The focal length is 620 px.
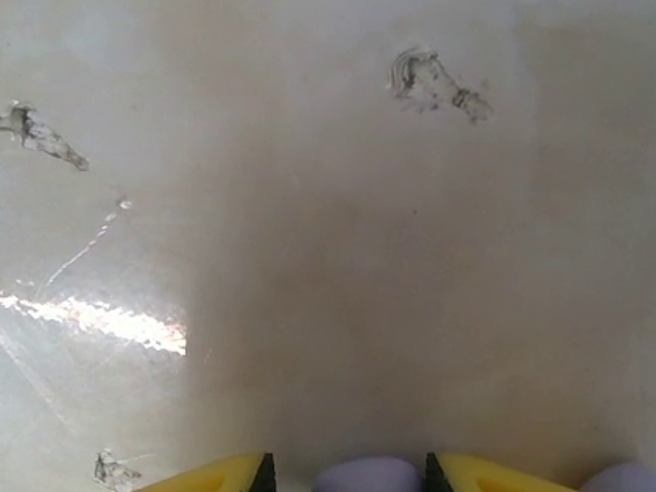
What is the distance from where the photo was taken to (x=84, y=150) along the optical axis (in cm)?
8.5

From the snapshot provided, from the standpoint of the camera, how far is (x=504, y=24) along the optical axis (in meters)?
0.075

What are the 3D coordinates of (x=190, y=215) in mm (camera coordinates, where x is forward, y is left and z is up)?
(86, 19, 4)

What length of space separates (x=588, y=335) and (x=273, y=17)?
0.198ft

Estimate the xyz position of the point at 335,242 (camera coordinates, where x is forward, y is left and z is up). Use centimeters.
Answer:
(8.5, -0.1, 0.1)

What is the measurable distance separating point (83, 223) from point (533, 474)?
0.249 feet

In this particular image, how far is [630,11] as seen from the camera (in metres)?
0.073

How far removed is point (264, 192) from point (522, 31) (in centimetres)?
3.9

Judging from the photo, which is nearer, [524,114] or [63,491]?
[524,114]

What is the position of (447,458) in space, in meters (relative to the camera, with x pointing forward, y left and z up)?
(0.084, -0.017, -0.029)

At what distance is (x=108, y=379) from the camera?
0.309 feet

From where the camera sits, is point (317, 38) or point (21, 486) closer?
point (317, 38)

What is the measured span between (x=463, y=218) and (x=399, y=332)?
0.74 inches

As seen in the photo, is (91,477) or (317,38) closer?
(317,38)

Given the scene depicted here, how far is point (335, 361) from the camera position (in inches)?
3.53

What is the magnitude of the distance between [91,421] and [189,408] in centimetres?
1.6

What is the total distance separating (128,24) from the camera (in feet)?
0.261

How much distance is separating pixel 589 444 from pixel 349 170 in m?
0.054

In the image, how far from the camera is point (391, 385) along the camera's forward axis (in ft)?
0.294

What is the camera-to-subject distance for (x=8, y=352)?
0.095m

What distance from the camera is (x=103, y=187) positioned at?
0.086 m
